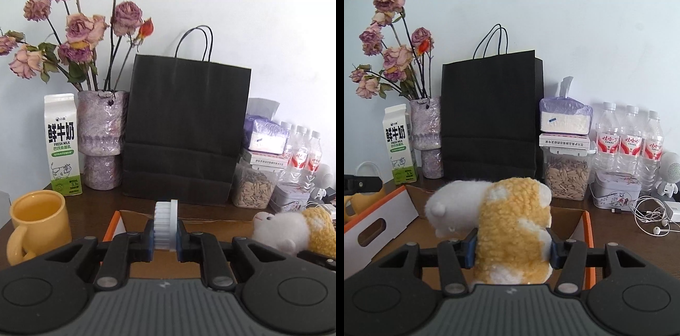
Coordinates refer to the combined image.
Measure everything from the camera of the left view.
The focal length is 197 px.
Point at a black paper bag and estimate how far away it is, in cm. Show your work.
Position in the image: (185, 132)
Edge pixels: (126, 122), (242, 138)
Apparent size = √((242 − 126)² + (138 − 122)²) = 117 px
Real size ≈ 25.0 cm
Depth = focal length × real size ÷ apparent size = 197 × 25.0 ÷ 117 = 42.1 cm
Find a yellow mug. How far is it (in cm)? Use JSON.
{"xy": [37, 224], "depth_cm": 21.7}
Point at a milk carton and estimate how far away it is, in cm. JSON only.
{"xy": [62, 145], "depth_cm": 37.4}
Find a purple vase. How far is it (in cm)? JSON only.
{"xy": [102, 142], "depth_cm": 41.2}
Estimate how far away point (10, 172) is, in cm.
59.3
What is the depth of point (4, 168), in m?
0.589
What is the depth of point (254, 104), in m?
0.429
